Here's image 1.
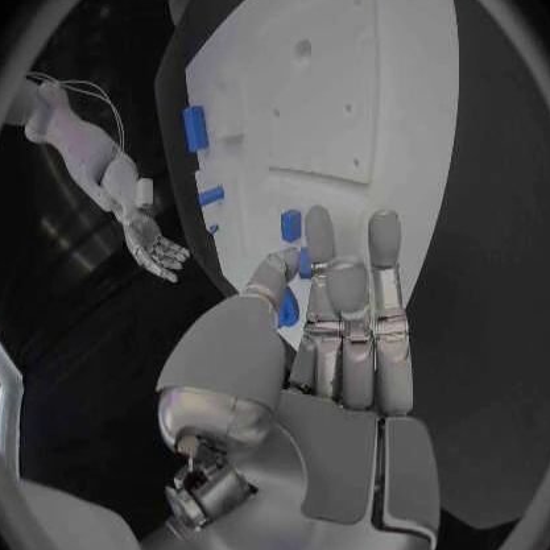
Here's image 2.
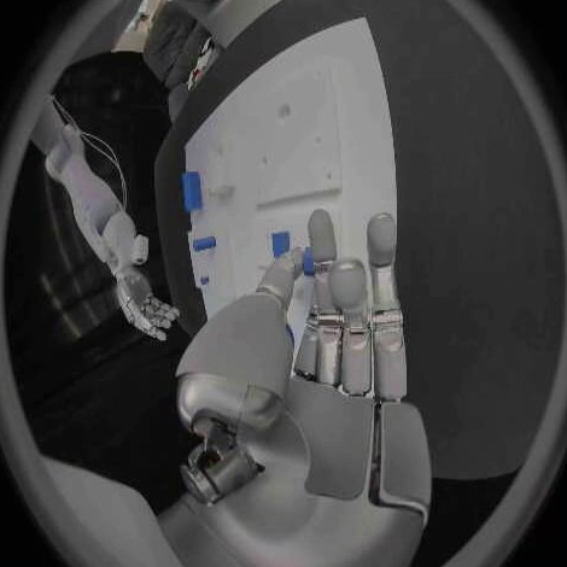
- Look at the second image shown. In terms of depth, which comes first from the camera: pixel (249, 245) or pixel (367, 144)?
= pixel (367, 144)
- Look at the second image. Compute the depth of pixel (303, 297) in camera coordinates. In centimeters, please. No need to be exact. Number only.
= 20
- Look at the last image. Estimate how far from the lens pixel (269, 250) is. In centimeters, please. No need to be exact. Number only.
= 21
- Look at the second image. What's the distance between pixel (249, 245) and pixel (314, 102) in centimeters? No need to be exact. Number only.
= 17
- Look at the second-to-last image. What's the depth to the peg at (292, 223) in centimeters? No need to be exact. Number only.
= 16
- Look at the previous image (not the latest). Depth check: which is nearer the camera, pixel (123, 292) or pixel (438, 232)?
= pixel (438, 232)
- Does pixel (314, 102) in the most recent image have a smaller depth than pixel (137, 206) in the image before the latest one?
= Yep
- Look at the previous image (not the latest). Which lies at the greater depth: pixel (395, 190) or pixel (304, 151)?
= pixel (304, 151)
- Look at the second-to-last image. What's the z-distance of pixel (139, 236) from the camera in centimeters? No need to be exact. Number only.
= 34
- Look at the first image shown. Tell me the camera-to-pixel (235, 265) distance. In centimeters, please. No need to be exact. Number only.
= 38
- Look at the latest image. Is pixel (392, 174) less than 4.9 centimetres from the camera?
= Nope
